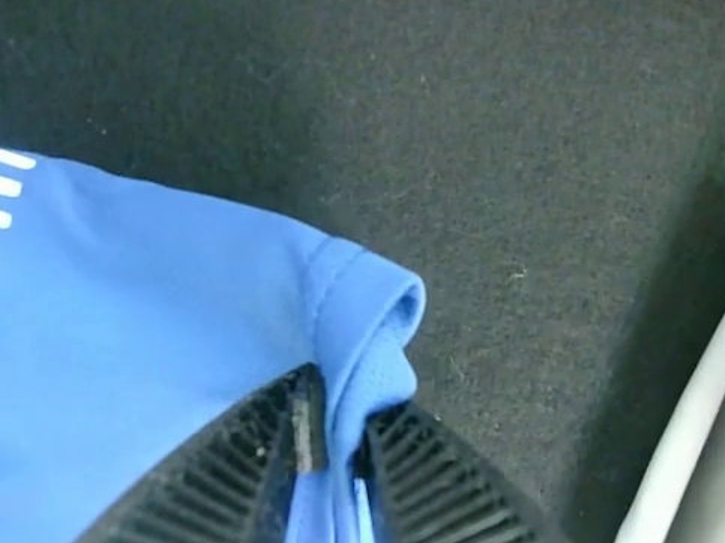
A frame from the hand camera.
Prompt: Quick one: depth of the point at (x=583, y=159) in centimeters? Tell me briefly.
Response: Maybe 17.6 cm.

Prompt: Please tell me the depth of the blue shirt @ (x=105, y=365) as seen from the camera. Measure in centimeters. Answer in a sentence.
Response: The camera is 15.0 cm from the blue shirt @ (x=105, y=365).

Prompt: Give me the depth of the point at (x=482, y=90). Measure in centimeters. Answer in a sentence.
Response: I'd say 17.4 cm.

